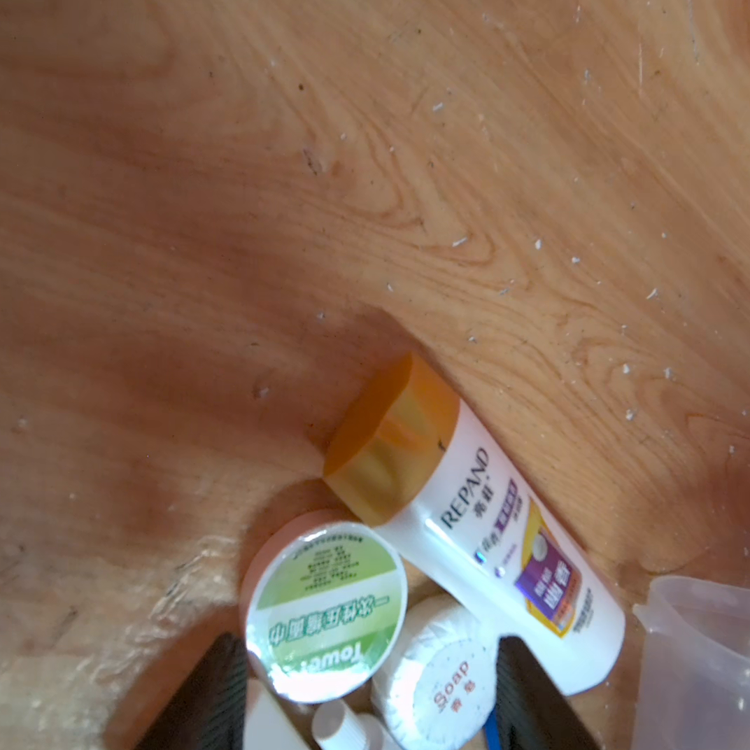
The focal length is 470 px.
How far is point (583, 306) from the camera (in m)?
0.17
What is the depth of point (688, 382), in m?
0.20
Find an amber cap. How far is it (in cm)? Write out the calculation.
Location: (395, 432)
Endpoints: (344, 502), (440, 376)
Size in pixels = sqrt((440 - 344)^2 + (502 - 376)^2) = 158 px
Actual size: about 3.8 cm
Depth = focal length * actual size / size in pixels = 470 * 3.8 / 158 = 11.3 cm
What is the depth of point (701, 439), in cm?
21.2
